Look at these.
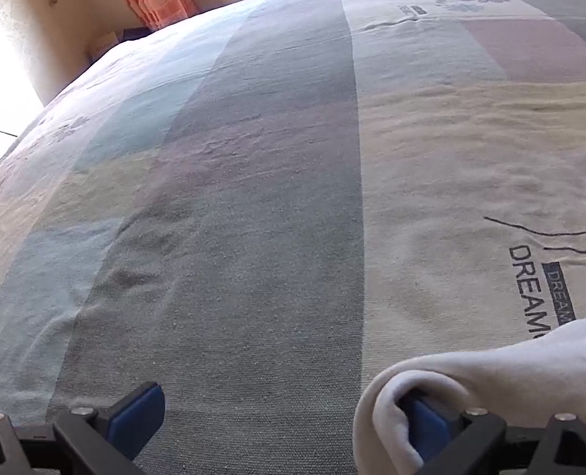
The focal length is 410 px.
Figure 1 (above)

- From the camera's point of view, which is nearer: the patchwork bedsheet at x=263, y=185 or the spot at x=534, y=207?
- The spot at x=534, y=207
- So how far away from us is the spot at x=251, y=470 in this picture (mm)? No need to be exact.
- Around 186 millimeters
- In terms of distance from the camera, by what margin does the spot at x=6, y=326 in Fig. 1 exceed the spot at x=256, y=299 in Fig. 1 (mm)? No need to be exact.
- Around 75 millimeters
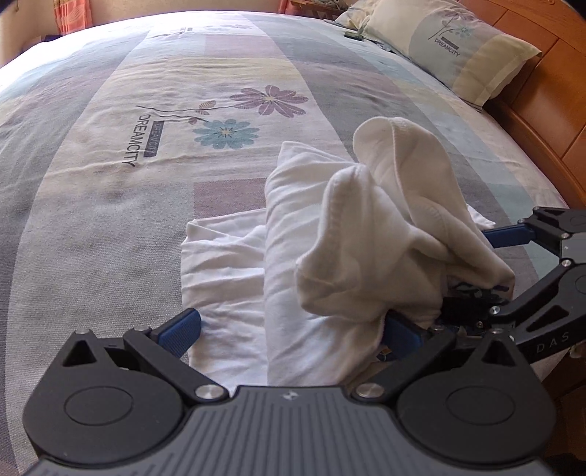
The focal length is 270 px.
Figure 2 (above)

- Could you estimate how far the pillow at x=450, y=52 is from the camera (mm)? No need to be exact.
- Around 575 millimeters
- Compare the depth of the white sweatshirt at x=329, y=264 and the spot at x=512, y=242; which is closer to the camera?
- The white sweatshirt at x=329, y=264
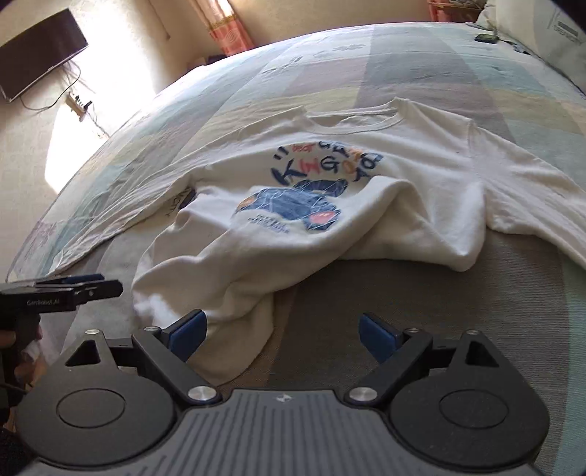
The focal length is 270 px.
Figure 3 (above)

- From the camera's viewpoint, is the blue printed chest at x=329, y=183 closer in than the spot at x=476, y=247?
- No
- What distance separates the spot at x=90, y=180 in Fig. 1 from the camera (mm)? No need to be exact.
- Around 490 millimeters
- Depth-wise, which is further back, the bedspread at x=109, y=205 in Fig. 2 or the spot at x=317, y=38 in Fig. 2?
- The spot at x=317, y=38 in Fig. 2
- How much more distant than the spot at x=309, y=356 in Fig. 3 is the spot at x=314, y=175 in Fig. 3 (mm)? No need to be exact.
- Around 114 millimeters
